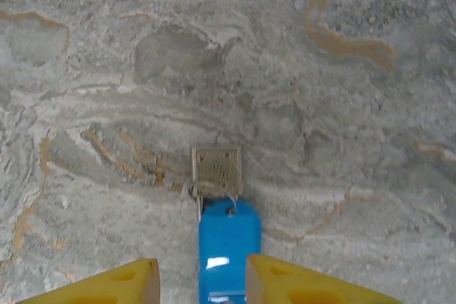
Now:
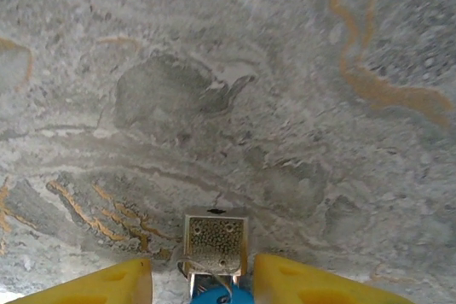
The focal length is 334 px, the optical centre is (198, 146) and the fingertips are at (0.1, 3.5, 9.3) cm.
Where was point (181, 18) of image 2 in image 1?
out of view
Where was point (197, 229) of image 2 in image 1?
[201, 158]
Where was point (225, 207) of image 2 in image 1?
[223, 143]
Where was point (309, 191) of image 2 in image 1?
[290, 127]
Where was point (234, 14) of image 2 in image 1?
out of view
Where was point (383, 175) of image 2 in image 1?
[346, 111]
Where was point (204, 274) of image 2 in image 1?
[209, 197]
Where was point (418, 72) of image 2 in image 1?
[365, 27]
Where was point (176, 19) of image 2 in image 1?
out of view
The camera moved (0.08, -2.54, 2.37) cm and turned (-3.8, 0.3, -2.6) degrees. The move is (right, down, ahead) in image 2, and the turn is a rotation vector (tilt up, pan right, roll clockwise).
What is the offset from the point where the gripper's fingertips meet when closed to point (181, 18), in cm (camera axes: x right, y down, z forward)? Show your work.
In image 1: out of view, so can't triangulate
Estimated depth ≈ 8.4 cm
Right of the camera = (x − centre x) × depth ÷ focal length = (181 − 198) × 8.4 ÷ 334 = -0.4 cm
Down from the camera = (y − centre y) × depth ÷ focal length = (18 − 146) × 8.4 ÷ 334 = -3.2 cm
From the fingertips = (right, down, depth) − fingertips = (-0.4, -3.2, 8.4) − (0.1, 3.5, 9.3) = (-0.5, -6.7, -0.9) cm
Between the fingers? no
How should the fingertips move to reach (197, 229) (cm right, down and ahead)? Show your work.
In image 1: (201, 158)
Lens distortion: small
With the camera's turn undone = (201, 158) rotated by (3.8, -0.3, 2.6) degrees = (199, 136)
Shift in y = 136 − 229 = -93 px
Pixels from centre = 136 − 146 = -10 px
Depth = (focal length × move down − pixels from centre × move ahead) ÷ shift = (334 × (-2.54) − (-10) × 2.37) ÷ (-93) = (-848.36 − (-23.7)) ÷ (-93) = -824.66 ÷ (-93) = 8.9 cm
Right of the camera = (x − centre x) × depth ÷ focal length = (197 − 198) × 8.9 ÷ 334 = 0.0 cm
Down from the camera = (y − centre y) × depth ÷ focal length = (229 − 146) × 8.9 ÷ 334 = 2.2 cm
From the fingertips = (right, down, depth) − fingertips = (0.0, 2.2, 8.9) − (0.1, 3.5, 9.3) = (-0.1, -1.3, -0.4) cm
Between the fingers? maybe
